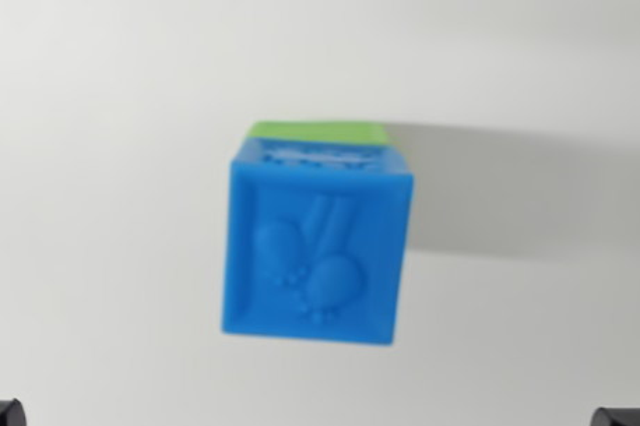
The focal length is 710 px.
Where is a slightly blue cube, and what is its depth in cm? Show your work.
Position in the image: (319, 210)
Edges: (228, 234), (404, 245)
Apparent span = sqrt((404 - 228)**2 + (245 - 234)**2) = 176 px
Actual span ~ 5.2 cm
Depth = focal length * actual span / apparent span = 710 * 5.2 / 176 = 21.0 cm
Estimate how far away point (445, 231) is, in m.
0.312
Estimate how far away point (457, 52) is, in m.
0.290
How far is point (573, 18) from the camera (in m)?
0.286
